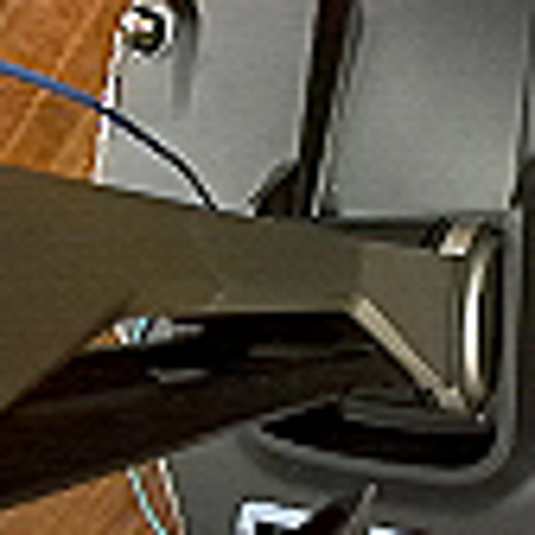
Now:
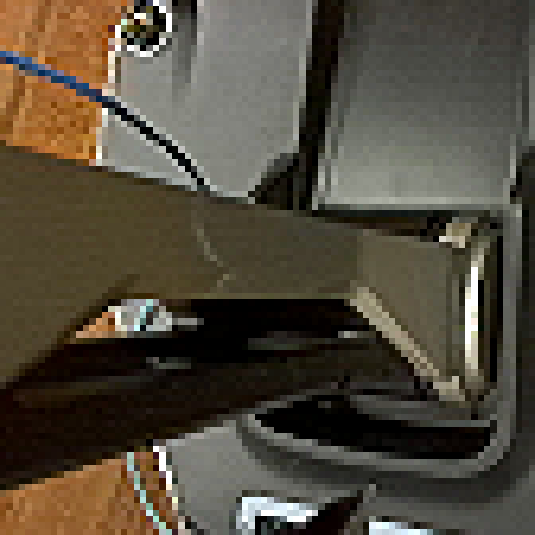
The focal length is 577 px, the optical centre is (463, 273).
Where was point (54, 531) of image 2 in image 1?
hidden
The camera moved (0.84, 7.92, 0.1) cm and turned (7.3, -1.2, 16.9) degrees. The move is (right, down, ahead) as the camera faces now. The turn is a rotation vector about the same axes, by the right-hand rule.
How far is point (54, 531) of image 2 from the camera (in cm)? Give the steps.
Same point in image 1: hidden, so can't triangulate
Depth by eye ~ 91.0 cm
